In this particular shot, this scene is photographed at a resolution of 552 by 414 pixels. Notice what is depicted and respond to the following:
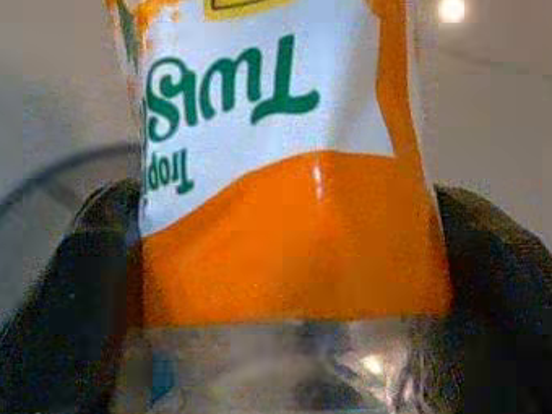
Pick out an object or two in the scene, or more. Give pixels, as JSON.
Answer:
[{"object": "clear plastic bottle", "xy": [270, 72]}]

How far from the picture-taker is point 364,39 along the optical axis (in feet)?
0.236

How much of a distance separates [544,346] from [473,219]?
0.70 inches

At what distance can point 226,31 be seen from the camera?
0.074 m

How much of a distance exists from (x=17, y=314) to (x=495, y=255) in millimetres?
51

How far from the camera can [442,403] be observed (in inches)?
3.09

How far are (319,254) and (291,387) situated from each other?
1.6 cm

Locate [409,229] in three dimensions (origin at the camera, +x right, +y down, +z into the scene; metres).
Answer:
(0.014, 0.002, 0.074)

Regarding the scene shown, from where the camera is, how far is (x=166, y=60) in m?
0.076

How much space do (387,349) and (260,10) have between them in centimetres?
4.0

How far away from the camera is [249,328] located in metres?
0.074

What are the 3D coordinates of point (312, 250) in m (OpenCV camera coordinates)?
(0.004, 0.004, 0.070)

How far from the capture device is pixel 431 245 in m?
0.077

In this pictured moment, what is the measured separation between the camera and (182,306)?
0.076 meters

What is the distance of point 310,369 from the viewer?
0.075 metres
